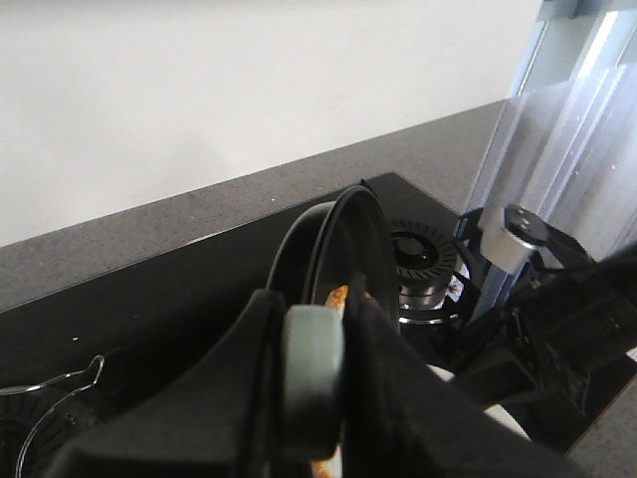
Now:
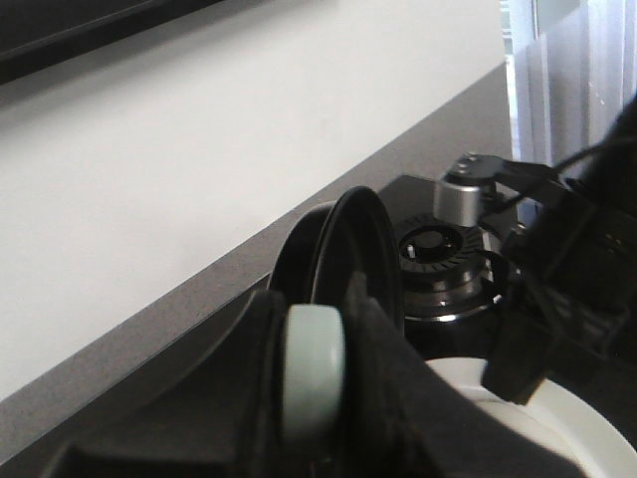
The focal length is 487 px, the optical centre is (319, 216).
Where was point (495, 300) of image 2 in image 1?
[451, 317]
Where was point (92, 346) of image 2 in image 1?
[47, 236]
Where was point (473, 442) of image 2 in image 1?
on the gripper
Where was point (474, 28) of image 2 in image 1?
[493, 56]
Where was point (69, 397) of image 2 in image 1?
[15, 282]
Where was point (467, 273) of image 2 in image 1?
[433, 287]
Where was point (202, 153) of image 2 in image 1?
[220, 85]
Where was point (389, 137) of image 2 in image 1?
[386, 130]
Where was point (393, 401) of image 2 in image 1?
on the gripper
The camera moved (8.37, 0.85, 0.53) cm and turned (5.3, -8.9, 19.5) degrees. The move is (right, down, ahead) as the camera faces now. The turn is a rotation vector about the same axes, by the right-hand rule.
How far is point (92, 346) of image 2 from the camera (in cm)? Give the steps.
Same point in image 1: (47, 236)
Lens distortion: small
Corrected for the turn = (47, 236) rotated by (-5.3, 8.9, -19.5) degrees = (162, 351)
Parallax in x = 162 - 92 = 70 px
Pixels from centre = 162 - 319 = -157 px
Depth = (focal length · move right - pixels from centre · move ahead) / parallax = (487 · 8.37 - (-157) · 0.53) / 70 = (4076.19 - (-83.21)) / 70 = 4159.4 / 70 = 59.4 cm
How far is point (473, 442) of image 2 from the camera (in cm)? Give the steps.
Same point in image 1: it moves with the camera, so can't triangulate
Depth by eye ≈ 6.1 cm
